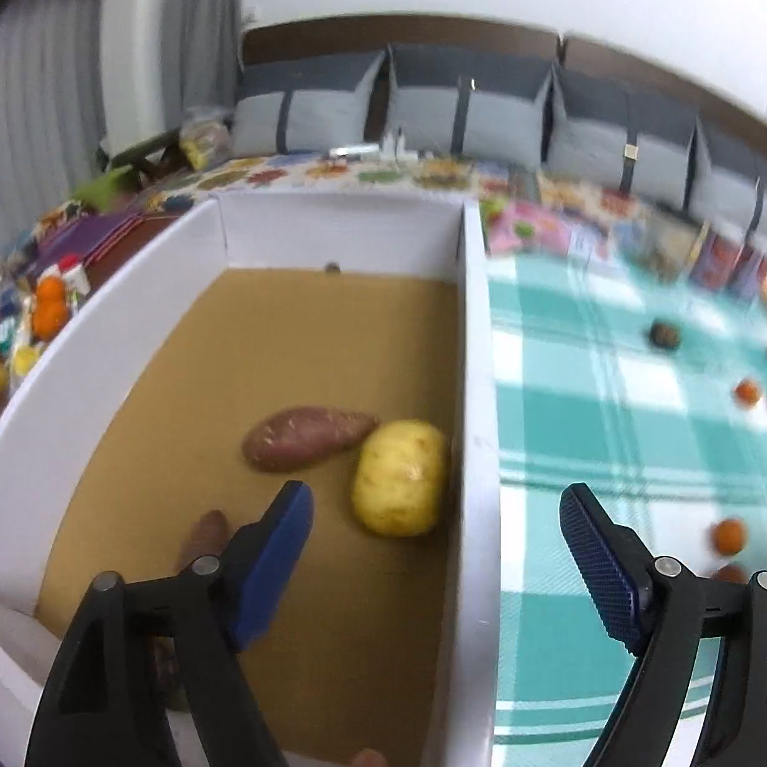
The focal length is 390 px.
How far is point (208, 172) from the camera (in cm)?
101.6
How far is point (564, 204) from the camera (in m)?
0.910
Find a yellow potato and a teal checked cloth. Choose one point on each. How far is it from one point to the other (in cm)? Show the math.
Yellow potato: at (399, 485), depth ≈ 18.5 cm
Teal checked cloth: at (649, 426), depth ≈ 30.7 cm
Offset across the image ≈ 21.0 cm
Depth offset = 30.7 − 18.5 = 12.2 cm
Straight-line distance = √(offset across the image² + depth offset²) = √(21.0² + 12.2²) = 24.3 cm
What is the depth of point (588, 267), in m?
0.494
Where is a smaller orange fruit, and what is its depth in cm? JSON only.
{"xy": [728, 536], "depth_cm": 21.3}
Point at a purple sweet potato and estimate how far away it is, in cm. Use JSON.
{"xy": [305, 435], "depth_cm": 23.0}
